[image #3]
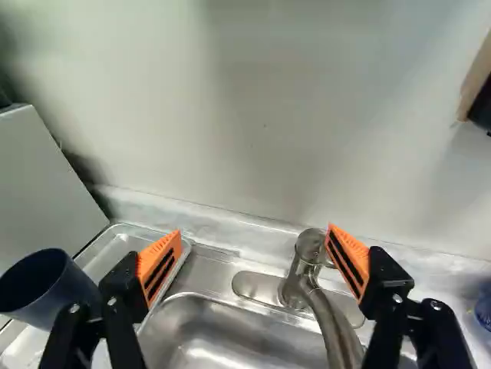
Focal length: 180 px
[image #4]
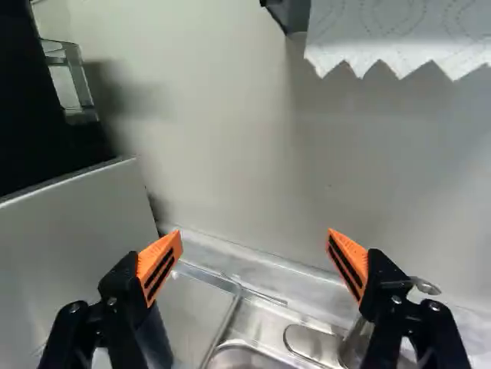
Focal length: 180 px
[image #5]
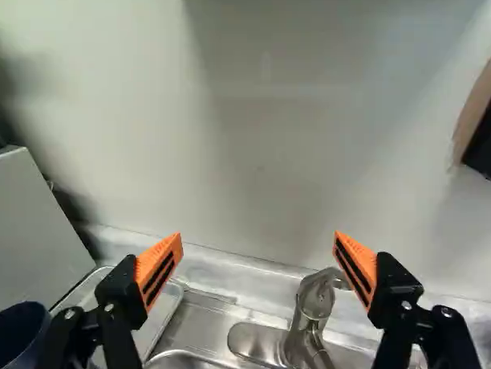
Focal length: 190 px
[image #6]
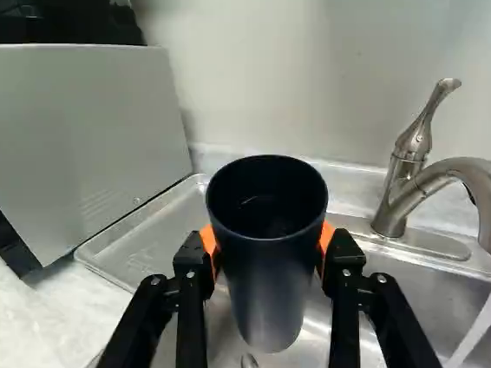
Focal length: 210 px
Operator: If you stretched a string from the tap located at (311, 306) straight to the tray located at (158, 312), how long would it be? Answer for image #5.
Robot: Around 0.322 m, point to point.
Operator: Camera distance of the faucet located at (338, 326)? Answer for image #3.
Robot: Maybe 0.171 m.
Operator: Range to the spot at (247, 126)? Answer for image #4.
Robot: About 0.336 m from the camera.
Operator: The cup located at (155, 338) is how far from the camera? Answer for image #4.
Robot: It's roughly 0.276 m from the lens.
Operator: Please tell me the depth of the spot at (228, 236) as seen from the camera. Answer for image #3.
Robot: Roughly 0.438 m.
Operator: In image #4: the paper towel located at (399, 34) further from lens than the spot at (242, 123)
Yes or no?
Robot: no
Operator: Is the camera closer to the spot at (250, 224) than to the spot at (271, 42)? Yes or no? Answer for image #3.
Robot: no
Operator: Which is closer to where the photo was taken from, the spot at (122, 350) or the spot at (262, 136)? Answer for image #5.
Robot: The spot at (122, 350) is closer.
